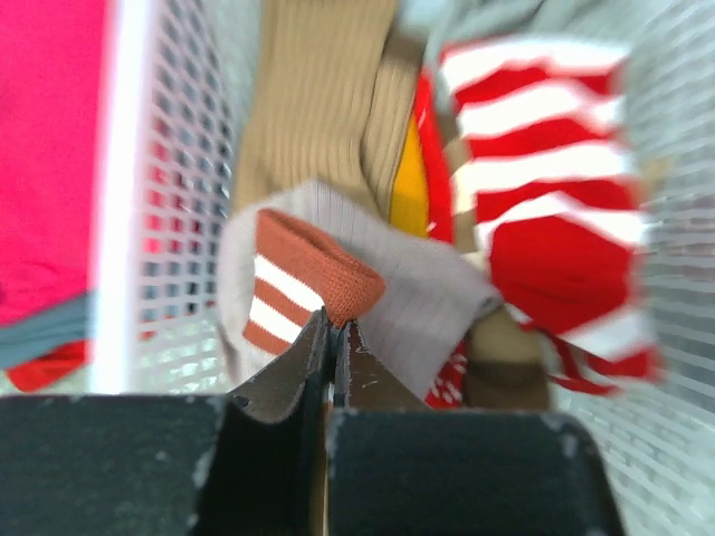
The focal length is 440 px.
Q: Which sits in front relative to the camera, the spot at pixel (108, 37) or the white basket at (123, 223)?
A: white basket at (123, 223)
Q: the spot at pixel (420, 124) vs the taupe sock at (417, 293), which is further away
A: spot at pixel (420, 124)
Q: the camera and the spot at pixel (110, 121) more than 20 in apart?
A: No
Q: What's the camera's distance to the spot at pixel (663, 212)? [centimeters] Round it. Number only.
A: 21
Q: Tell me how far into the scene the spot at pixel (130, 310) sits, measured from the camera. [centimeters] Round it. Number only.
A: 18
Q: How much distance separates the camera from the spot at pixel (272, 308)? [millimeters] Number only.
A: 166
